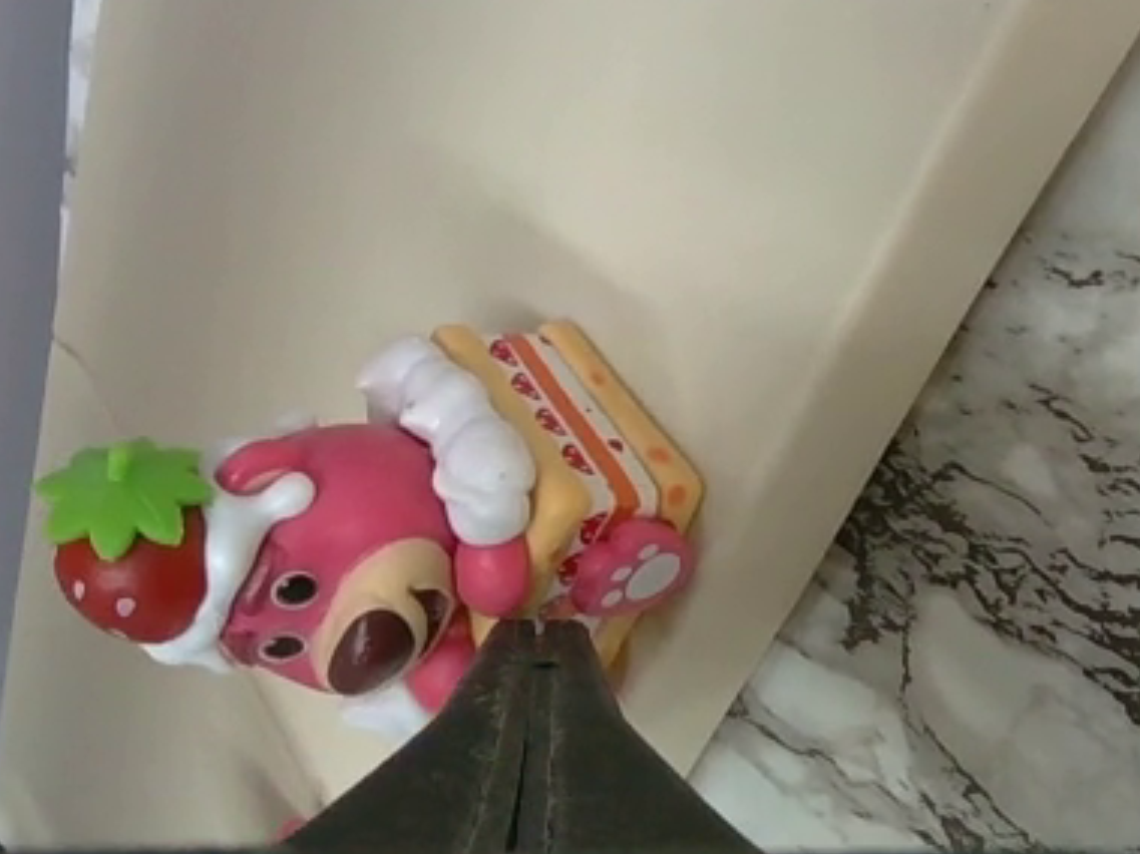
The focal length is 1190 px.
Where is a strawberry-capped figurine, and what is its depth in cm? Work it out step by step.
Pixel: (332, 557)
Opposite edges: (117, 636), (672, 446)
Apparent size = √((672 - 117)² + (636 - 446)²) = 587 px
Real size ≈ 7.0 cm
Depth = focal length × real size / apparent size = 1190 × 7.0 / 587 = 14.2 cm
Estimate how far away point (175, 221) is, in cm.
27.4
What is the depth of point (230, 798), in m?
0.286
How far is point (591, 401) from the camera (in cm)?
15.4
